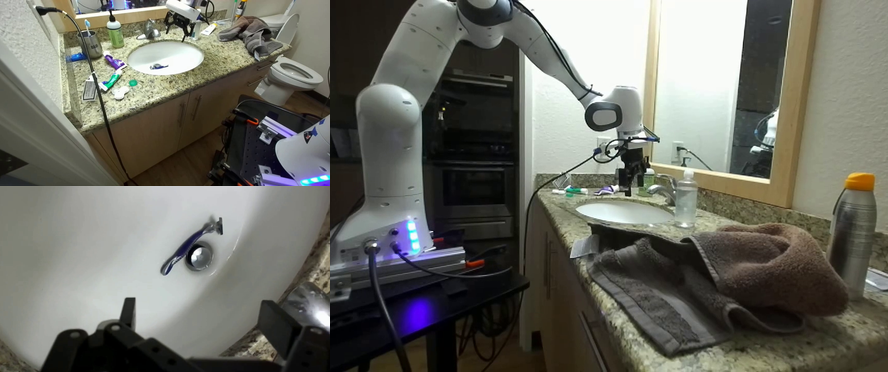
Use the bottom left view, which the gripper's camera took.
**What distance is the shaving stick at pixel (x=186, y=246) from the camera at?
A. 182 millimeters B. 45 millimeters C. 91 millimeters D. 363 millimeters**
D

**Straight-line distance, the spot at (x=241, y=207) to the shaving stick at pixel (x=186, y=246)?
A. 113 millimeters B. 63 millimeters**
A

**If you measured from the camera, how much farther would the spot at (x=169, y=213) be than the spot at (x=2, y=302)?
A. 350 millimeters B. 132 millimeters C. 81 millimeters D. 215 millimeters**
B

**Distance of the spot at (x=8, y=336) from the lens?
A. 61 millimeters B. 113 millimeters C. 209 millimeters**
C

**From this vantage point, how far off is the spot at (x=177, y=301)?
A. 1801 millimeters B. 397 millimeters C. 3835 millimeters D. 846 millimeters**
B

